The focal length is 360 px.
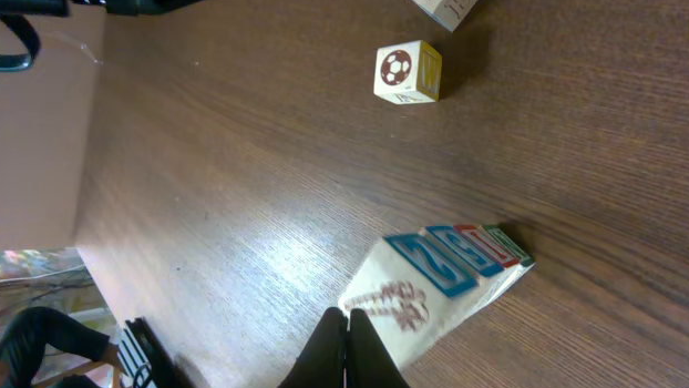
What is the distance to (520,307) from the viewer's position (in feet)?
0.654

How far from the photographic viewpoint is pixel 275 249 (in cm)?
33.1

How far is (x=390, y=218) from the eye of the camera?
0.254 meters

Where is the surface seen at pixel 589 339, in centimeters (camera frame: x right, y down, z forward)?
(12.3, 7.3, 17.9)

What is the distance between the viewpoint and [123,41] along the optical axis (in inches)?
23.06

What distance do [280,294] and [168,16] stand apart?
410mm

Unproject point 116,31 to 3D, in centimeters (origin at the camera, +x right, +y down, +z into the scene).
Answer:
(-39.1, -27.9, 61.0)

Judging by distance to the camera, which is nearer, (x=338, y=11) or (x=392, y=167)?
(x=392, y=167)

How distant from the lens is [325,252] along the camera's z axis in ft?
0.959

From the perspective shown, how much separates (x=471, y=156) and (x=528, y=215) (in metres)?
0.047

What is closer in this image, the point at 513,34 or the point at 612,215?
the point at 612,215

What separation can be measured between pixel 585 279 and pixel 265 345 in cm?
27.0

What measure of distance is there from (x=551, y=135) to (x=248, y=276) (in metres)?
0.285

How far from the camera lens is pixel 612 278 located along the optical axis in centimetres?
17.4

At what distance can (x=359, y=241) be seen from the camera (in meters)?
0.271

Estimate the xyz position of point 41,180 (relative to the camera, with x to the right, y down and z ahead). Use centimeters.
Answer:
(-58.0, -2.6, 67.9)

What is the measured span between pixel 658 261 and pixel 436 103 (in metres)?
0.142

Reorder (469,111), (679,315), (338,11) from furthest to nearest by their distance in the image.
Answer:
(338,11) → (469,111) → (679,315)

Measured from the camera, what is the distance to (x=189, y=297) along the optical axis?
42.6cm

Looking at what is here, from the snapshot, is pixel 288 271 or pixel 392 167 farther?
pixel 288 271

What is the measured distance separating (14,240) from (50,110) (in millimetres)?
262

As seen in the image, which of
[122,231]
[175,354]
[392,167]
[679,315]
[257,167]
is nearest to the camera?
[679,315]

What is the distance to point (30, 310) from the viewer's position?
5.175 feet
